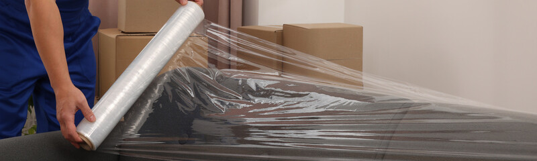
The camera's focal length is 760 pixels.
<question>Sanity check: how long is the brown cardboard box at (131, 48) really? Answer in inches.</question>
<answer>25.6 in</answer>
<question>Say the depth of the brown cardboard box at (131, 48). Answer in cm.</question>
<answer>465.6 cm</answer>
